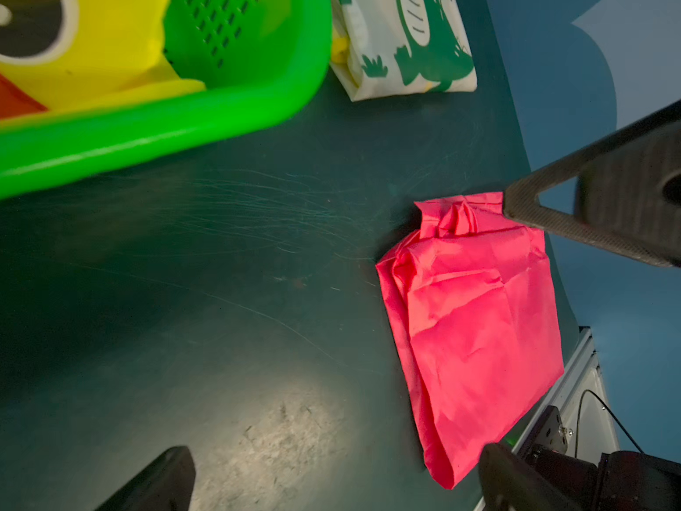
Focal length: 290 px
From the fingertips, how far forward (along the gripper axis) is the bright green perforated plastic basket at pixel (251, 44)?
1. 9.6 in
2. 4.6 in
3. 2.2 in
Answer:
2
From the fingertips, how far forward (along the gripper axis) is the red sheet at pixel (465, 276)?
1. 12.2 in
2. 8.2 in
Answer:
2
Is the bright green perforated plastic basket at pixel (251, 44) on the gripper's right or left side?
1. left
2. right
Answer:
1
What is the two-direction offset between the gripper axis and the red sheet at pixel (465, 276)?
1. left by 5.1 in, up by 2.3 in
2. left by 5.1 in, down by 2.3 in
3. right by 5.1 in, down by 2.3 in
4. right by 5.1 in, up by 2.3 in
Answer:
3
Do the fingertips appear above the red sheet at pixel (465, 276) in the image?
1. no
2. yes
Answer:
1
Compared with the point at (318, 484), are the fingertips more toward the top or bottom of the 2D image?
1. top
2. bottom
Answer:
1
